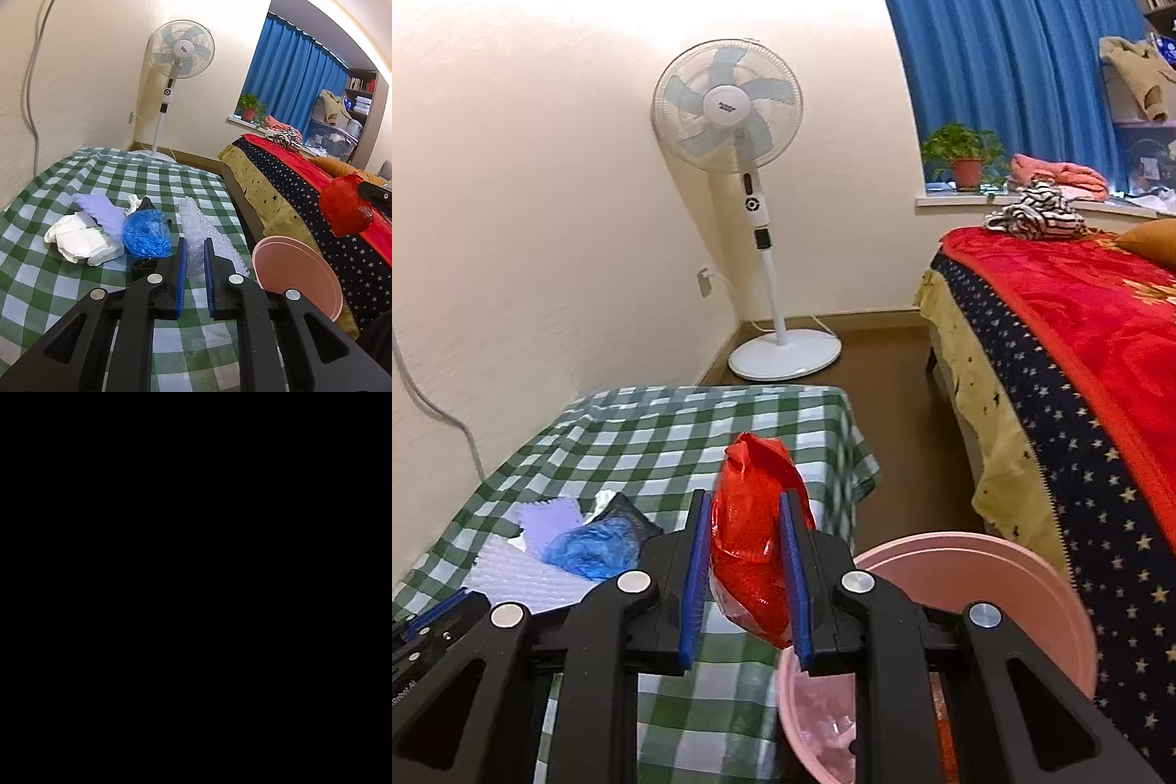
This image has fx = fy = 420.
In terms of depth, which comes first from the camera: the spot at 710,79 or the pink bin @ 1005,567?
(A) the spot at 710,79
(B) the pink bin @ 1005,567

(B) the pink bin @ 1005,567

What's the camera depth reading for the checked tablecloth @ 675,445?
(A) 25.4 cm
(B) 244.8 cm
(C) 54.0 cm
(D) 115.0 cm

(C) 54.0 cm

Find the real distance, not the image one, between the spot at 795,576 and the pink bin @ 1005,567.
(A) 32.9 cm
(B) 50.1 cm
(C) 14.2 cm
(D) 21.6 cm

(A) 32.9 cm

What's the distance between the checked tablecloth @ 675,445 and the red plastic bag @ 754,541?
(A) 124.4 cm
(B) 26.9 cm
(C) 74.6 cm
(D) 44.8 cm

(D) 44.8 cm

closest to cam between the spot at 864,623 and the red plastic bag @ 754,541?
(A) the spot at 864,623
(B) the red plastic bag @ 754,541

(A) the spot at 864,623

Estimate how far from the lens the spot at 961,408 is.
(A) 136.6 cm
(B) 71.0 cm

(B) 71.0 cm

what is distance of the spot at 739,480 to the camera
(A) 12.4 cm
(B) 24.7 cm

(A) 12.4 cm

